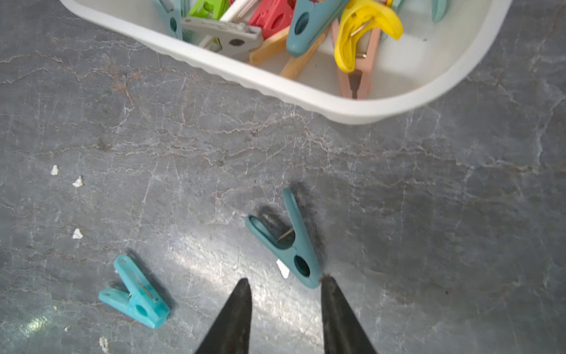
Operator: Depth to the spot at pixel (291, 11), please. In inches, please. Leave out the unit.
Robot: 6
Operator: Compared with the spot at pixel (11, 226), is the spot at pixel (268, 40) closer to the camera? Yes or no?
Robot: yes
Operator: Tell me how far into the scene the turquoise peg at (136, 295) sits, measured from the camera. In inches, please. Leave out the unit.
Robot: 7
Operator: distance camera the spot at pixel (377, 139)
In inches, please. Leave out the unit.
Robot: 6
